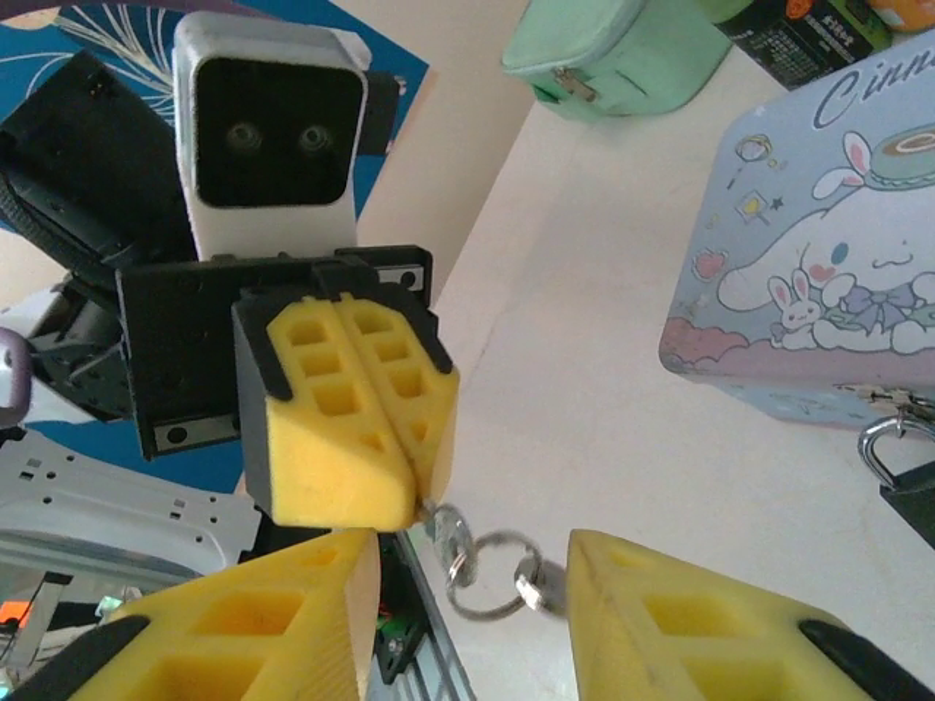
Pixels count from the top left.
How far is it from the fingertips to the keys near (x=490, y=562)? -> 36.0 cm
How big is the sideways gap from the hand to the padlock near (x=894, y=456), and which way? -> Right by 16.7 cm
From the wrist camera view, how far is the light-blue tin near (x=818, y=278) from the fingertips? -> 17.1 cm
How far forward must the end effector still travel before its fingertips draw level with the padlock near (x=894, y=456)? -> 11.5 cm
